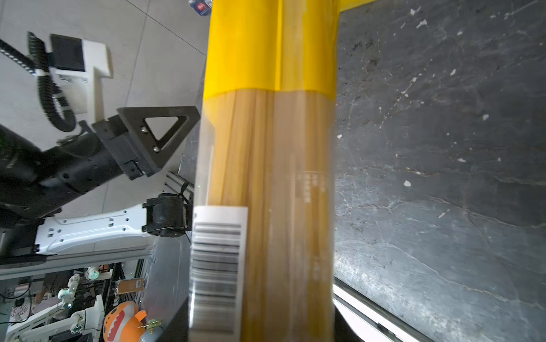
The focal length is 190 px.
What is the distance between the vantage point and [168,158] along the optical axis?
0.209 metres

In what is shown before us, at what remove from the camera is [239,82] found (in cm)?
7.1

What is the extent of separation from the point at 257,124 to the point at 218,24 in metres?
0.042

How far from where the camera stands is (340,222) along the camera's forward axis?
303 millimetres

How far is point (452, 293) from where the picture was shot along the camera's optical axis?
22.2 cm

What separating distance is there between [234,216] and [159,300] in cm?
75.6

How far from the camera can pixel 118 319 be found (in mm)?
619

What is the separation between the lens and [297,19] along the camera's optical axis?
0.265ft

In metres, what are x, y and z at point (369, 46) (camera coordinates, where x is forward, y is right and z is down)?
(0.314, 0.149, -0.181)

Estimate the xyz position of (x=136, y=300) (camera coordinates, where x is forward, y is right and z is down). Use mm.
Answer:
(707, -524, 466)

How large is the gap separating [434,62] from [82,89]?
414mm

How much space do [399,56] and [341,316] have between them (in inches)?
13.00

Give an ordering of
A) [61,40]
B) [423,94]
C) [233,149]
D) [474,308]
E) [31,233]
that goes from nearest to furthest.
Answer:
1. [233,149]
2. [61,40]
3. [474,308]
4. [423,94]
5. [31,233]

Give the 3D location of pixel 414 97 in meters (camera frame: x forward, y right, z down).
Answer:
(0.269, 0.185, -0.090)

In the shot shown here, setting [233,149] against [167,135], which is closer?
[233,149]

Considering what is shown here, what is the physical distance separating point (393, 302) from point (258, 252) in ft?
0.902

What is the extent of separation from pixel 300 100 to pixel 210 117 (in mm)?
34

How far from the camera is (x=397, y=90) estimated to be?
0.283 metres

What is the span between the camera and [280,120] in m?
0.072

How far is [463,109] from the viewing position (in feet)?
0.785

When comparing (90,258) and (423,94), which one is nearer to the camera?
(423,94)

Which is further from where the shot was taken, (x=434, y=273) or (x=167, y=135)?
(x=434, y=273)

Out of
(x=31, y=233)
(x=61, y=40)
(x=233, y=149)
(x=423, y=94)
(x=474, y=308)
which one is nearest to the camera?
(x=233, y=149)
